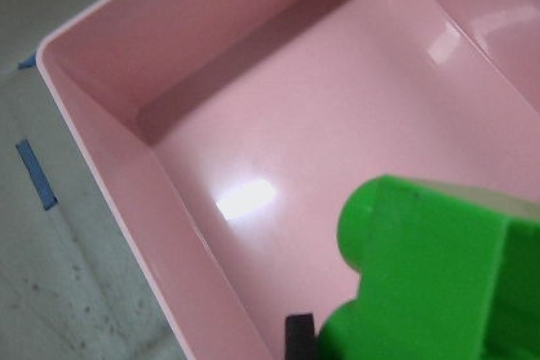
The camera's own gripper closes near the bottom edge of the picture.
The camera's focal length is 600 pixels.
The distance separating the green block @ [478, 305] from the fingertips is 7.1 cm.
